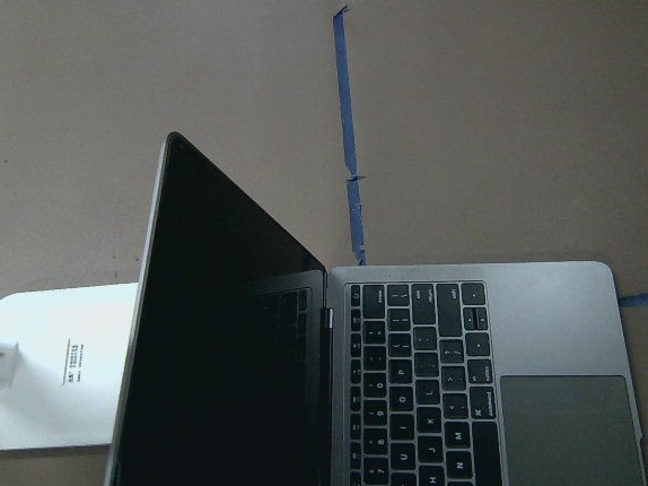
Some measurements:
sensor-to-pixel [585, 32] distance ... 18.6 inches
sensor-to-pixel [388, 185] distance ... 17.4 inches
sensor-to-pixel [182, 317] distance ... 8.5 inches
